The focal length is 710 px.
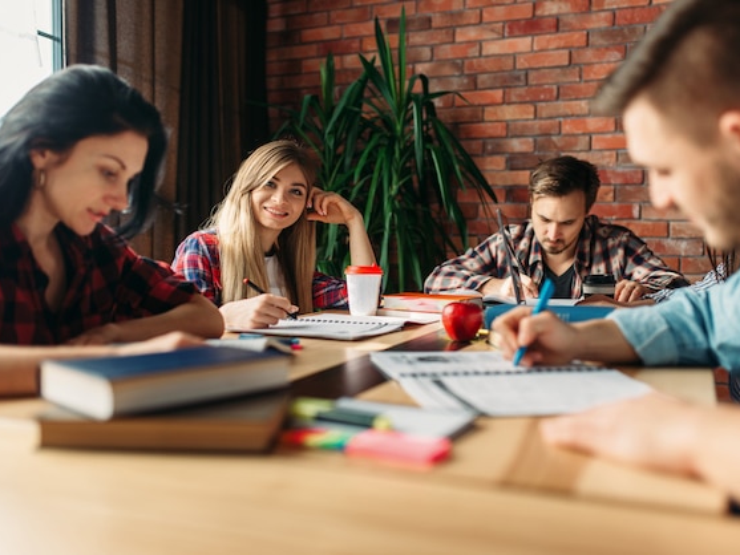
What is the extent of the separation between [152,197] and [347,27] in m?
2.66

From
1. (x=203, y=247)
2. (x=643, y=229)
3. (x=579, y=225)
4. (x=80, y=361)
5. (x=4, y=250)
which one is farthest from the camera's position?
(x=643, y=229)

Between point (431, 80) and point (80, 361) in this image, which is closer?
point (80, 361)

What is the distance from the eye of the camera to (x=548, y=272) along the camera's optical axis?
2.74 m

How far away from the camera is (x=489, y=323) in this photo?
136 centimetres

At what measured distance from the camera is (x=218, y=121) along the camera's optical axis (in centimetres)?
348

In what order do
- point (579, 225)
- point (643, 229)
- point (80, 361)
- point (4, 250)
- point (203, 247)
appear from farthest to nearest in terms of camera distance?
1. point (643, 229)
2. point (579, 225)
3. point (203, 247)
4. point (4, 250)
5. point (80, 361)

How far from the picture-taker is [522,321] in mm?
990

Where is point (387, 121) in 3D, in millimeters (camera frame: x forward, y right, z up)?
(3357, 81, 733)

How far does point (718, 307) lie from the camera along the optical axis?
105 cm

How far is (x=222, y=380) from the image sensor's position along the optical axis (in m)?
0.68

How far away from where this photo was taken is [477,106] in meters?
3.53

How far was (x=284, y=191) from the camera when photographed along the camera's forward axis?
2168 millimetres

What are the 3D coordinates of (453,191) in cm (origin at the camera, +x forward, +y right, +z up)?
(355, 42, 43)

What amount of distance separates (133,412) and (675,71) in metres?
0.61

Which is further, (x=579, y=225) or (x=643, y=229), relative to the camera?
(x=643, y=229)

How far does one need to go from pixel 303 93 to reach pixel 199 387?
341 centimetres

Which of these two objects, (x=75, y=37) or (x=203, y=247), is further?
(x=75, y=37)

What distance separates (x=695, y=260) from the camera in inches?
126

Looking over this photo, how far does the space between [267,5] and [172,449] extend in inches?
146

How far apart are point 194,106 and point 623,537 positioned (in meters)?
3.19

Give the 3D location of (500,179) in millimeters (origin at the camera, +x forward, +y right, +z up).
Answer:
(3517, 643, 482)

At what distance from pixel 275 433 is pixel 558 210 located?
82.1 inches
